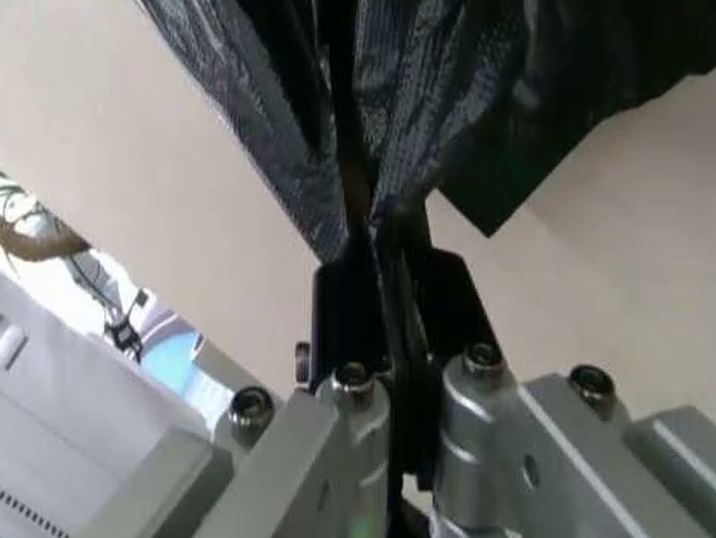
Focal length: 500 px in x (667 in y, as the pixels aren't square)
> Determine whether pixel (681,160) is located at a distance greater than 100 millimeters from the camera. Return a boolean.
true
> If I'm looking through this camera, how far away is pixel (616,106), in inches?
11.1 inches
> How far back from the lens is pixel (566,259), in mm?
374 millimeters
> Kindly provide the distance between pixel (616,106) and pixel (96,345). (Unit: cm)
115.3 centimeters
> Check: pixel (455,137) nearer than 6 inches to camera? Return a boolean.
true
